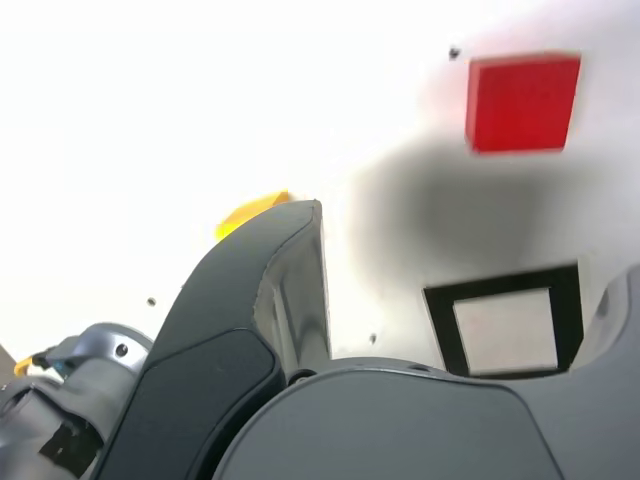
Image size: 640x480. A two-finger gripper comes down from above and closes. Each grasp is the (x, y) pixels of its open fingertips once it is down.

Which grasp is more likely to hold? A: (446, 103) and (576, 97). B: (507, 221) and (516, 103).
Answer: A

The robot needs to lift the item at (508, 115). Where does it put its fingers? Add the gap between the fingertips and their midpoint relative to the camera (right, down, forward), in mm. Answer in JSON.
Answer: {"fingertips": [[445, 102], [579, 93]], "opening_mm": 62, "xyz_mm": [98, -72, 196]}

